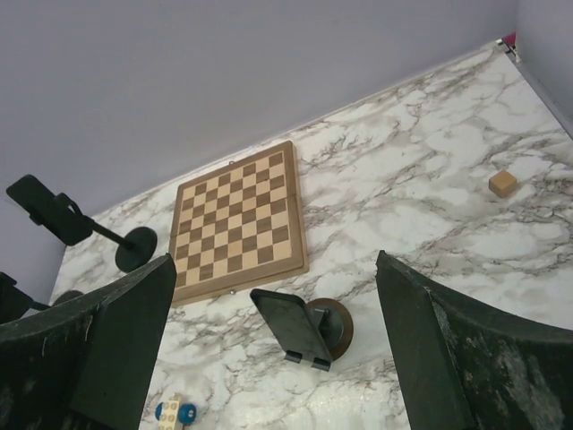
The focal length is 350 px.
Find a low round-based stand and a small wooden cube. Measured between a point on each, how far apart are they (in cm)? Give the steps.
Low round-based stand: pixel (338, 324), depth: about 50.3 cm
Small wooden cube: pixel (504, 182), depth: about 48.4 cm
Offset in the image plane: about 30.5 cm
Depth offset = 50.3 - 48.4 = 1.9 cm
Straight-line distance = sqrt(offset in the image plane^2 + depth offset^2) = sqrt(30.5^2 + 1.9^2) = 30.6 cm
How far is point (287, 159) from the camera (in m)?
0.697
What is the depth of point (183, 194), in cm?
78.6
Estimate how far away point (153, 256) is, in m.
0.766
